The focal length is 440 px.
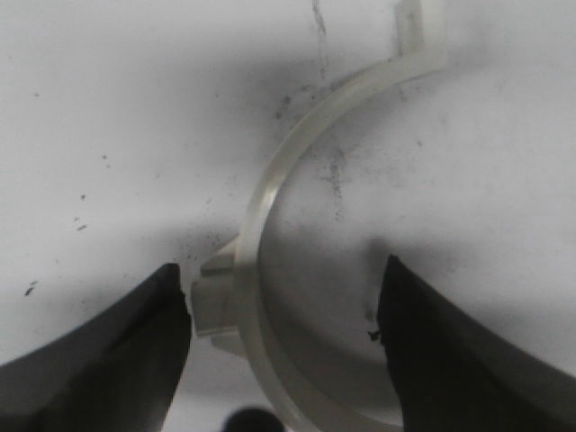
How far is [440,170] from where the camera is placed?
0.128 metres

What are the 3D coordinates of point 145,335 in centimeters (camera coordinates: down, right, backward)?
(2.8, -2.9, -8.9)

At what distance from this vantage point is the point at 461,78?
4.92 inches

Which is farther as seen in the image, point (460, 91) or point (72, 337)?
point (460, 91)

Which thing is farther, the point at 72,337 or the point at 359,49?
the point at 359,49

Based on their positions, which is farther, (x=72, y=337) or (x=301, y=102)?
(x=301, y=102)

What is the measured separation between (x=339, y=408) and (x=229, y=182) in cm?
7.6

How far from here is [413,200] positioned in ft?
0.424

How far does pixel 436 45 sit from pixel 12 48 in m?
0.117

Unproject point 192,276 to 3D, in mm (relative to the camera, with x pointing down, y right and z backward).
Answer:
(24, -29, -131)

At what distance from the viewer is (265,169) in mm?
127

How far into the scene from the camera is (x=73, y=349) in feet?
0.246

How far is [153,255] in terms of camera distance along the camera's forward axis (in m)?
0.130

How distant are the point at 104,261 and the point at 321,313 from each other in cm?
6.6

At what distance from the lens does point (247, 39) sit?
0.403 ft

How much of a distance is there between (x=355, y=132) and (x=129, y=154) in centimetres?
6.5

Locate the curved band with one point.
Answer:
[259,202]

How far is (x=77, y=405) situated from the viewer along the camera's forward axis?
65 mm
